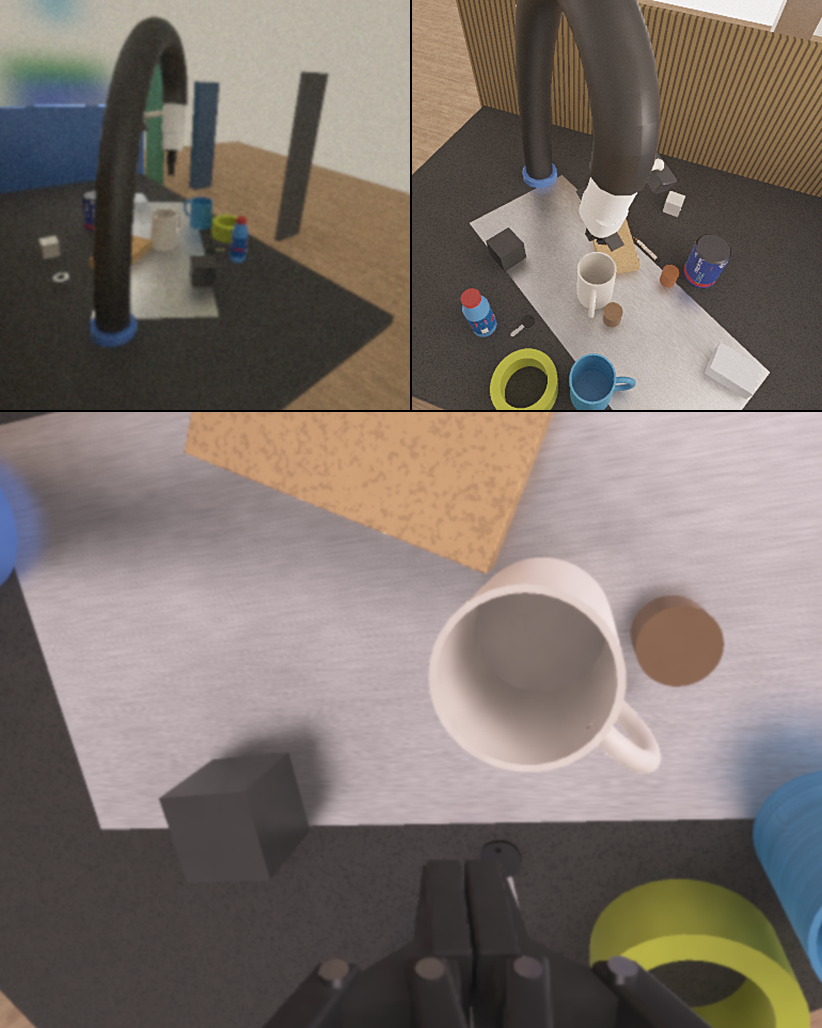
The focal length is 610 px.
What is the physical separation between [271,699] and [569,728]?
0.19 metres

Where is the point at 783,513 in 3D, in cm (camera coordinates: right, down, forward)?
(17.3, -9.6, 27.6)

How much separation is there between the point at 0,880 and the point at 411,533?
1.447 feet

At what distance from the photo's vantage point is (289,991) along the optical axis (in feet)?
1.51

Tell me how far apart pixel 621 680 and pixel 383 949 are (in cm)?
28.2

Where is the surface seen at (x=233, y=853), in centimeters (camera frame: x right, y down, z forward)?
(-10.1, 7.6, 35.5)

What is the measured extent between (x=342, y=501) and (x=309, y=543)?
47mm

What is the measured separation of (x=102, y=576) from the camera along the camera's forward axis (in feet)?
1.25

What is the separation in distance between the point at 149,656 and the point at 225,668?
53mm

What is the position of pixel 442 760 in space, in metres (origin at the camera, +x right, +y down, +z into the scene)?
(0.019, 0.024, 0.364)

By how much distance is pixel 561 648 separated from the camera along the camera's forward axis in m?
0.32

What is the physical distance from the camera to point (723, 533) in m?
0.28

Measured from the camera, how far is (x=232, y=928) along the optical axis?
17.86 inches

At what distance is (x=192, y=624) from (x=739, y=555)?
1.001 feet

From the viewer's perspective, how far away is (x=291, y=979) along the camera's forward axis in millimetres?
456

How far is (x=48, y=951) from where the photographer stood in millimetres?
514

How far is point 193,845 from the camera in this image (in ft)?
1.19

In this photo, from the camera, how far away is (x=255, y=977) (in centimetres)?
46.5
